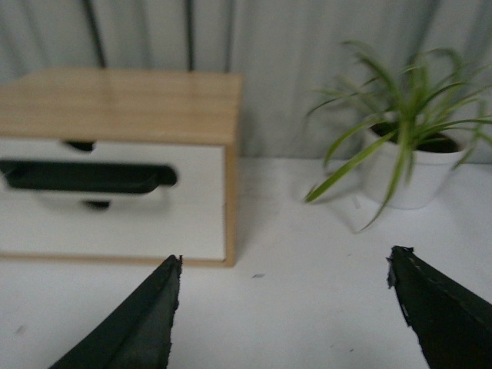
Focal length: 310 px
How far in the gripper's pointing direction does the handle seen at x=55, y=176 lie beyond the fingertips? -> 21.9 cm
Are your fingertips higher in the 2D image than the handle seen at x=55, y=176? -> No
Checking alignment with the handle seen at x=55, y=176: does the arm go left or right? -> Left
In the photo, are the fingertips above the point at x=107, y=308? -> Yes
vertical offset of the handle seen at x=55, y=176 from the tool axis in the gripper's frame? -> Down 8.6 cm
